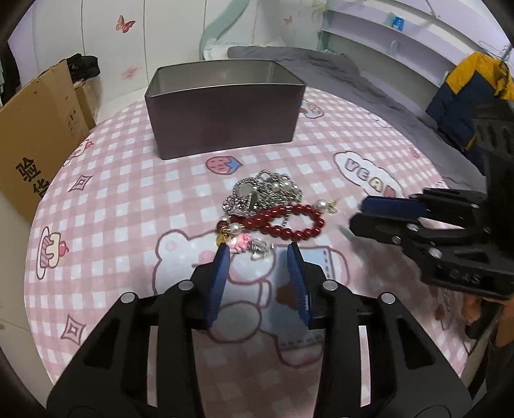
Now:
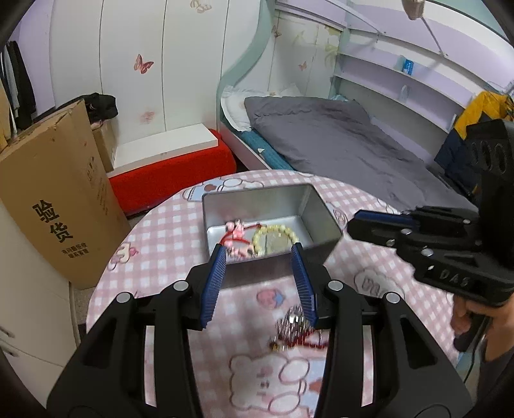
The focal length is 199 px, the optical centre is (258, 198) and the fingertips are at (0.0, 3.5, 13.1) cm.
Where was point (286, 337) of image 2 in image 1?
[242, 215]
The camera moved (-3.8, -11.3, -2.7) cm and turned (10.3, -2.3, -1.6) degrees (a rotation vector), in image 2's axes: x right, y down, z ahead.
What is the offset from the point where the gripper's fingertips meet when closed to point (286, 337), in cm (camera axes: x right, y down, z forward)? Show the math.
In image 1: (242, 215)
Lens distortion: too large to triangulate
Depth: about 17.1 cm
Right of the camera: about 2.9 cm
Down from the camera: about 14.7 cm
From the fingertips = (right, down, depth) - fingertips = (2.9, 14.7, 17.1) - (0.0, 3.5, 13.1) = (2.9, 11.2, 4.0) cm
Between the fingers? no
